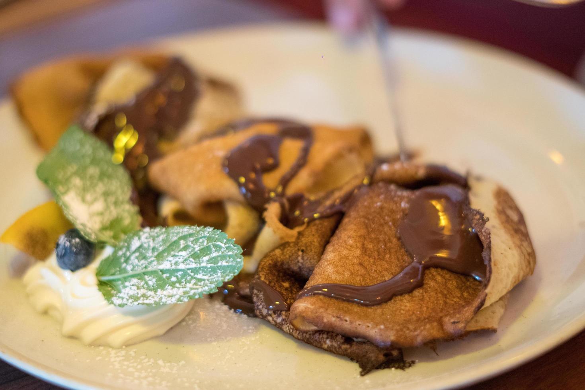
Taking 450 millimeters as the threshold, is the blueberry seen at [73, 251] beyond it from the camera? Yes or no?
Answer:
No.
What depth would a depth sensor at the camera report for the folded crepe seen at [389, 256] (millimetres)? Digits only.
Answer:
240
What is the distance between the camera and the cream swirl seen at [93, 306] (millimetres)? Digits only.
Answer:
247
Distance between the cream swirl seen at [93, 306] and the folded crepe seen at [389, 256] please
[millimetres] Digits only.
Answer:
103
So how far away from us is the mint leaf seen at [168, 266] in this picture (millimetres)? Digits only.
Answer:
242
